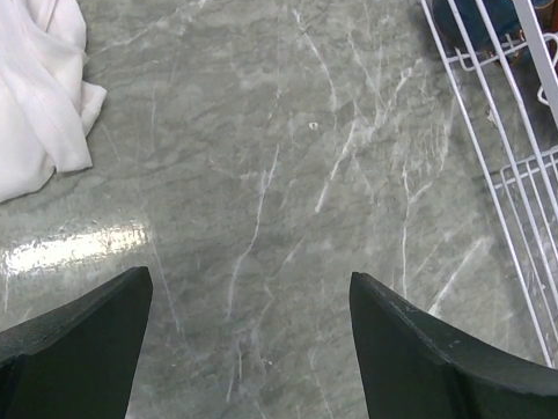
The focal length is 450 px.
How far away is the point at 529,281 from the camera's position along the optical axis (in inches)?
15.99

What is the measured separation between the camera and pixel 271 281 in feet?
1.072

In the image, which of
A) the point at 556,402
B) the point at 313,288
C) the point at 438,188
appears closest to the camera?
the point at 556,402

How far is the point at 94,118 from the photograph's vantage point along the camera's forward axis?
290 mm

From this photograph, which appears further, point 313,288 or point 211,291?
point 313,288

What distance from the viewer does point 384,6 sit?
0.391m

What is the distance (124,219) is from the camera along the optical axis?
0.299 meters

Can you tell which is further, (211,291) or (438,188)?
(438,188)

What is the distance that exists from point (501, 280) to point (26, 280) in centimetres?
37.2

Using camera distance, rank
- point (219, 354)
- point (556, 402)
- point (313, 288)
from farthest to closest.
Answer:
point (313, 288)
point (219, 354)
point (556, 402)

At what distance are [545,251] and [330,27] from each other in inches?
10.94

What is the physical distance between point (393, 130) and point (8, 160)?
0.921ft

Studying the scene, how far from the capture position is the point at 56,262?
0.281m

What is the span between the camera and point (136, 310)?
0.436 ft

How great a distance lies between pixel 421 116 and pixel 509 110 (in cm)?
9.8

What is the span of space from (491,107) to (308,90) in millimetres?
147

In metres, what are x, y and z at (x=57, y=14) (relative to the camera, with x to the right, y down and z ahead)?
(-0.144, -0.126, 0.293)

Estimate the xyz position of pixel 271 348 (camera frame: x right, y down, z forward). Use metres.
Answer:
(-0.005, 0.100, 0.320)

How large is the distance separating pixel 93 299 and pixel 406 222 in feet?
0.986

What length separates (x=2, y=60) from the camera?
0.269 m

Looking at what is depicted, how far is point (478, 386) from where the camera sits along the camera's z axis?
6.2 cm

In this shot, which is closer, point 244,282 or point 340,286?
point 244,282

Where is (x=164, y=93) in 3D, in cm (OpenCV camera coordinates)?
(-8.0, -8.1, 31.9)
